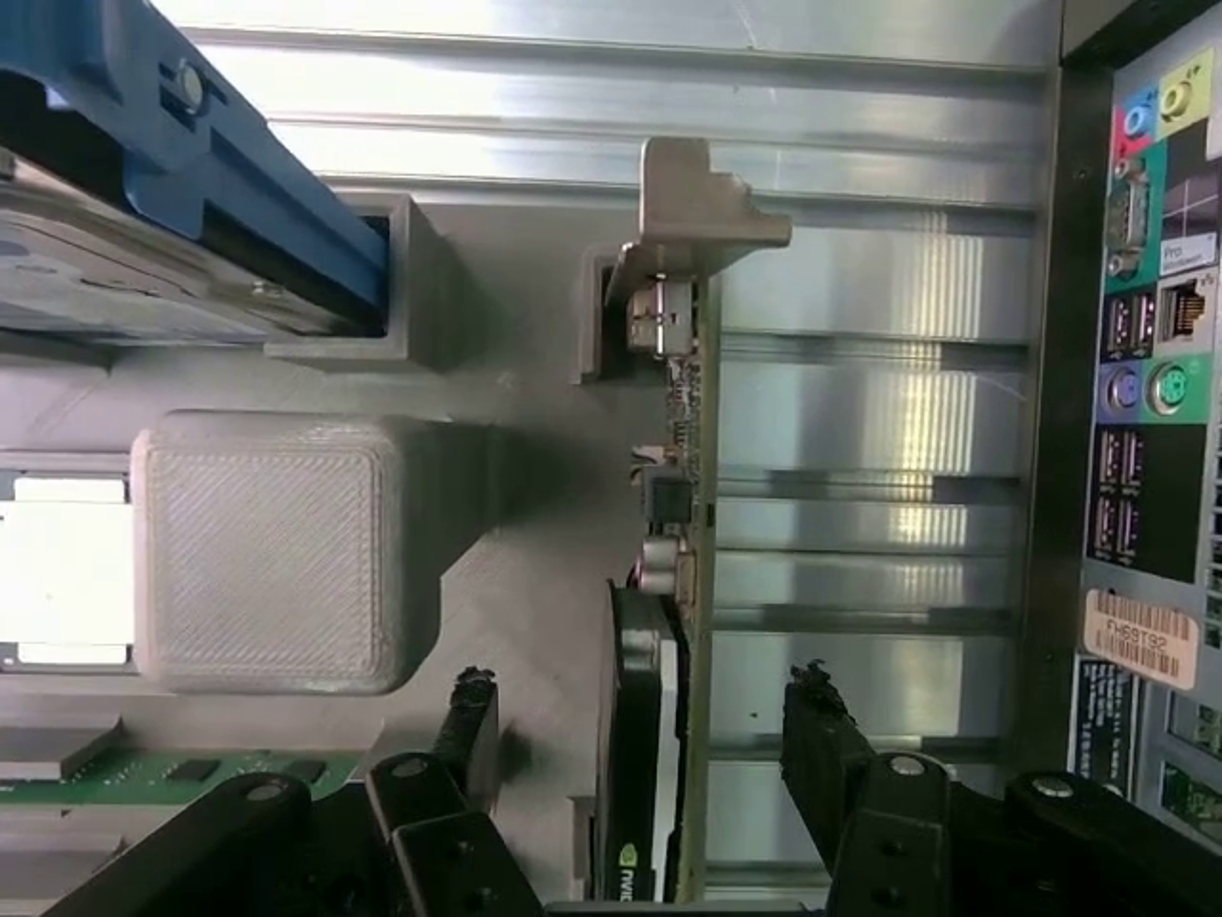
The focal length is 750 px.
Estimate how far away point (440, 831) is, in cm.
8.5
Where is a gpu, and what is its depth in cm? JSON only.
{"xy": [642, 786], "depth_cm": 14.2}
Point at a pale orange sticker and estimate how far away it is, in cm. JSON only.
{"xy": [1138, 637], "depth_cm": 18.6}
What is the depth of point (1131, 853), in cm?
8.1
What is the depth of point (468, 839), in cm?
8.3
